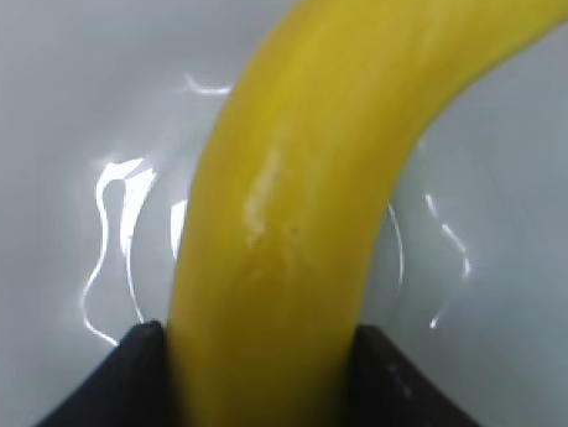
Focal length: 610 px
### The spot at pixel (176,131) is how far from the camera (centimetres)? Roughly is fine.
20 centimetres

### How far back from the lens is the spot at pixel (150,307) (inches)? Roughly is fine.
8 inches

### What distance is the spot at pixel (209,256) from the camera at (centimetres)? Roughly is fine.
10 centimetres

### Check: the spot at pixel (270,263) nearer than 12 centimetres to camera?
yes

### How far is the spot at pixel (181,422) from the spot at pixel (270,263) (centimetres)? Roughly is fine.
3 centimetres

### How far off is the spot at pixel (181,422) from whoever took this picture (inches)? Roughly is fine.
4 inches

